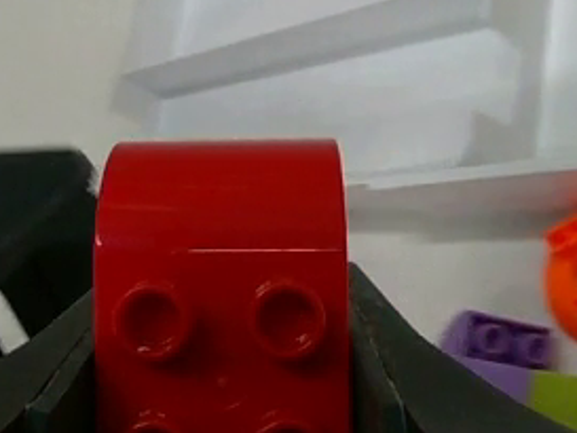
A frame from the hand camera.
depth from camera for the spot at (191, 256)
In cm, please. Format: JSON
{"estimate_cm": 10.4}
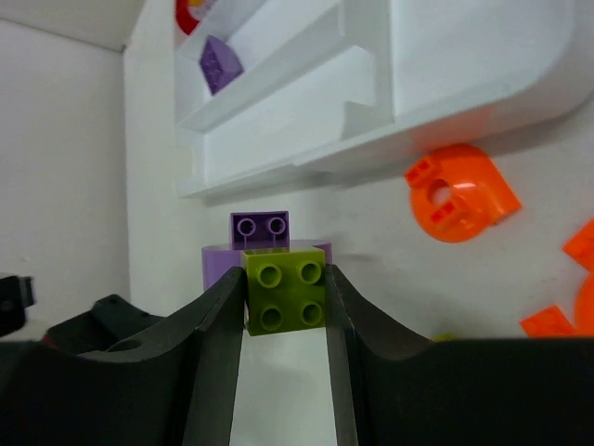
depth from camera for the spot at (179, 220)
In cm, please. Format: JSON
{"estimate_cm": 48.2}
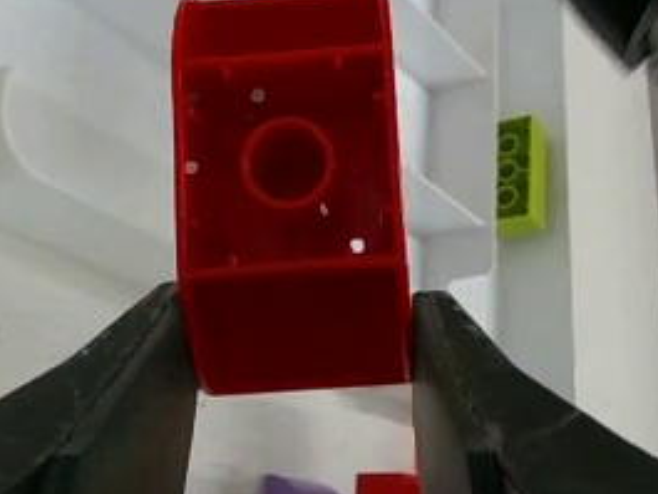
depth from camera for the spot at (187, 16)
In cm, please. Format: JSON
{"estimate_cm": 14.2}
